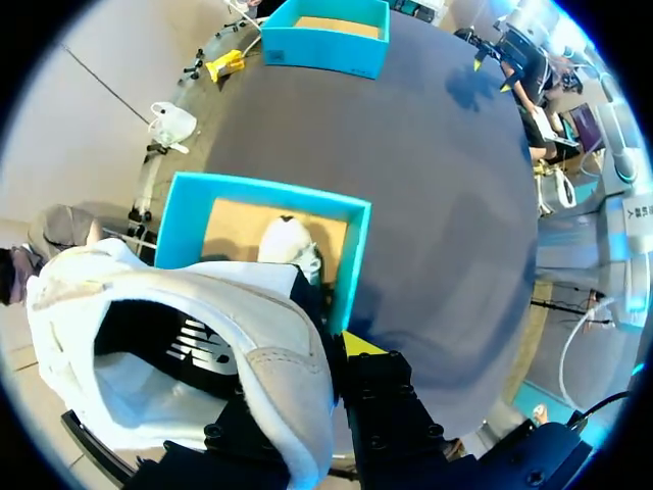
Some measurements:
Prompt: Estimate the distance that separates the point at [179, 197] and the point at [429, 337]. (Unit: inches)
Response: 22.1 inches

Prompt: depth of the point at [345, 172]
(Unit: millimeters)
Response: 419 millimeters

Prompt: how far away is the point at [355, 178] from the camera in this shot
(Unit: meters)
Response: 0.420 meters

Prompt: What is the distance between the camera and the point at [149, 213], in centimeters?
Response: 113.1 centimeters

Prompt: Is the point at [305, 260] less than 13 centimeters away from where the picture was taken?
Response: no

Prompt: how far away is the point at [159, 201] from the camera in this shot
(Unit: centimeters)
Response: 114.7 centimeters

